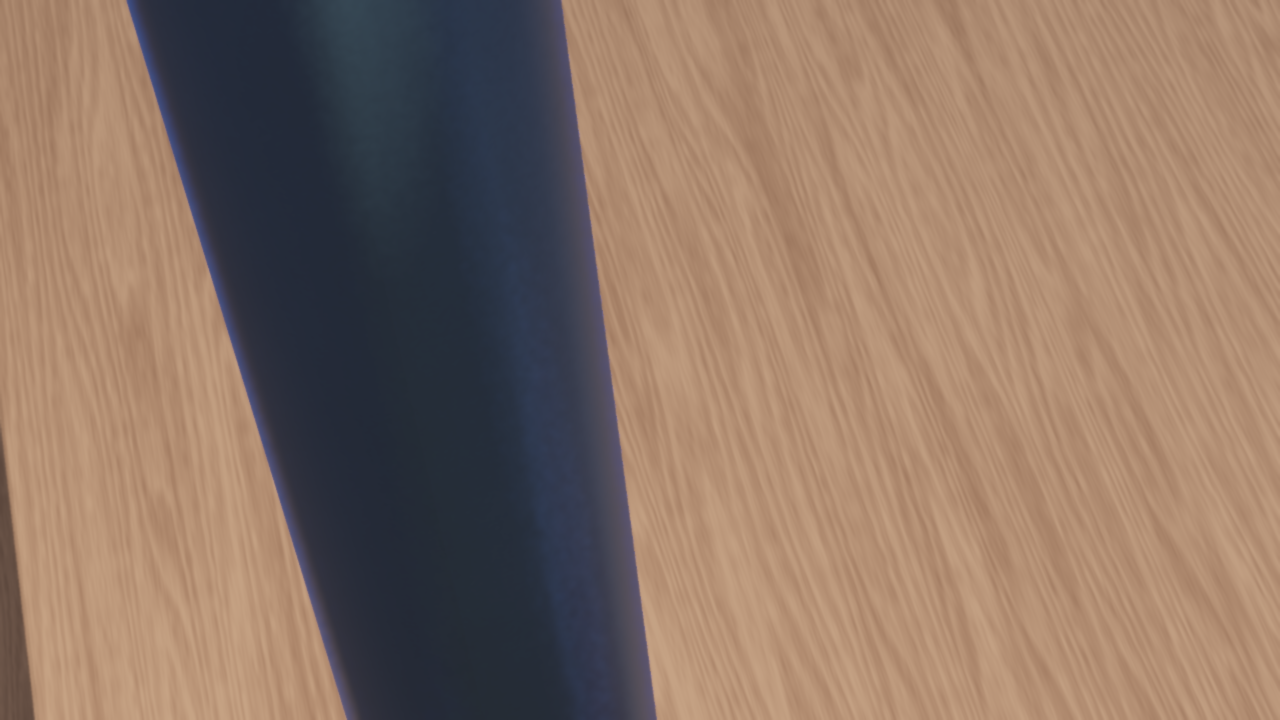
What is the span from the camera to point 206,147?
27.1 cm

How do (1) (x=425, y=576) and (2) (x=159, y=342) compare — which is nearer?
(1) (x=425, y=576)

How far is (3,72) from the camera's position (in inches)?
38.63

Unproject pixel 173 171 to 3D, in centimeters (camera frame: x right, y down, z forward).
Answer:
(-18.0, -7.3, 93.9)

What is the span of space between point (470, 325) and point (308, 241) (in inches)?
0.93

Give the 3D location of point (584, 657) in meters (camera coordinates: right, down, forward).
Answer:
(-0.008, 0.043, 0.348)

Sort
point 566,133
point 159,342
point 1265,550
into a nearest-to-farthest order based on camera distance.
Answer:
point 566,133 → point 1265,550 → point 159,342

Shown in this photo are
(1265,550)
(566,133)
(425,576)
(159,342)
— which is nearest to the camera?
(566,133)

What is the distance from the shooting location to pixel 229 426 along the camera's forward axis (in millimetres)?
865

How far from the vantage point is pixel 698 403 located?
2.773ft

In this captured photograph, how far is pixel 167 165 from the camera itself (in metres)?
0.94

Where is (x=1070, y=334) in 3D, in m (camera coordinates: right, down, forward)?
(0.149, -0.009, 0.842)

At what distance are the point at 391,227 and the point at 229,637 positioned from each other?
0.56 metres

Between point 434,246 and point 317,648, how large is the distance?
54.8cm

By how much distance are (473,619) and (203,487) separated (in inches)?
21.18

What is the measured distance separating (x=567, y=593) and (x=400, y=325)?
0.07 meters

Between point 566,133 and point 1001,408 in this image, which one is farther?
point 1001,408

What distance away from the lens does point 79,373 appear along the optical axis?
887mm

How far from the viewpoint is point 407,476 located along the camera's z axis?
306 millimetres

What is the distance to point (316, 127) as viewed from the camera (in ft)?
0.86

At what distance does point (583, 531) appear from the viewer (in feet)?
1.08

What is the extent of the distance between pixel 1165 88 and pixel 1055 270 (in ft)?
0.31

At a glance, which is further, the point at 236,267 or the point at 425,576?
the point at 425,576
